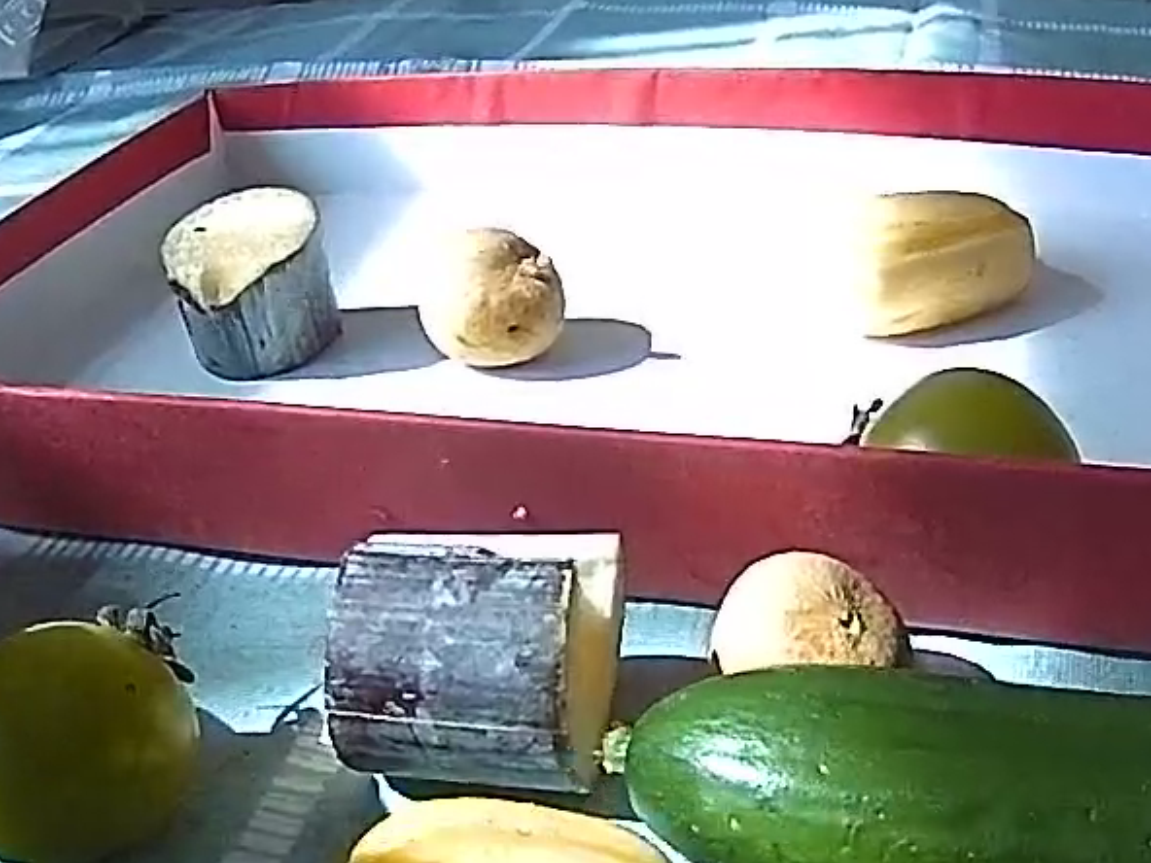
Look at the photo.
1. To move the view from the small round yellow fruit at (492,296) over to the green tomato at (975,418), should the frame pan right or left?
right
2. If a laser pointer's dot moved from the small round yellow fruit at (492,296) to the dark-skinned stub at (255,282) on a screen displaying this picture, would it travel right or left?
left
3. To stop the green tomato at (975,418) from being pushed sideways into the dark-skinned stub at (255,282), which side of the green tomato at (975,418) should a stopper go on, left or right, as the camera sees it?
left
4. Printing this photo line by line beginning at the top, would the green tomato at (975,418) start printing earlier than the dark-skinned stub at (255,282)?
no
